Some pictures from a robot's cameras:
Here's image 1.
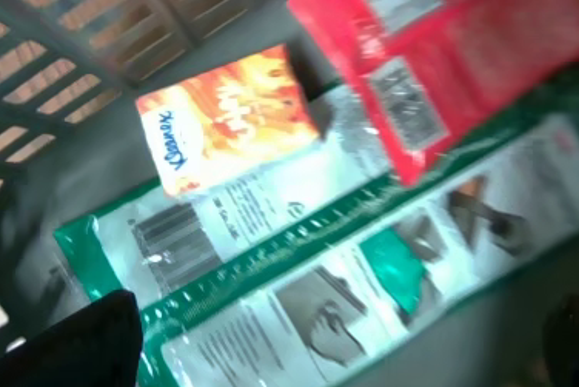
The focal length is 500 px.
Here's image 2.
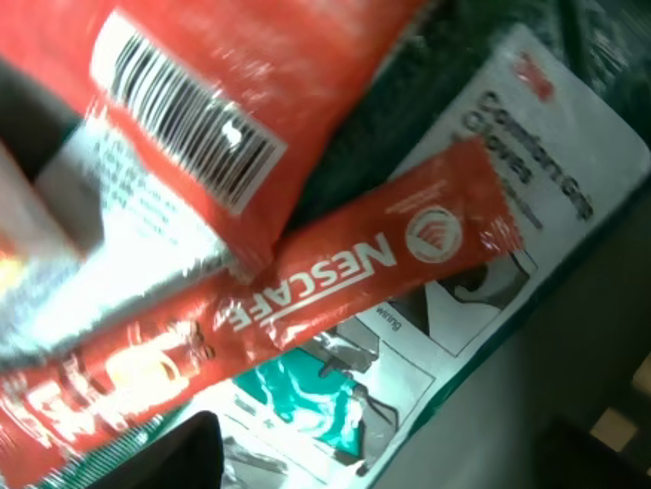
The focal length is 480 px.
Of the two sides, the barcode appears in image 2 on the left.
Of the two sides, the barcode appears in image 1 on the right.
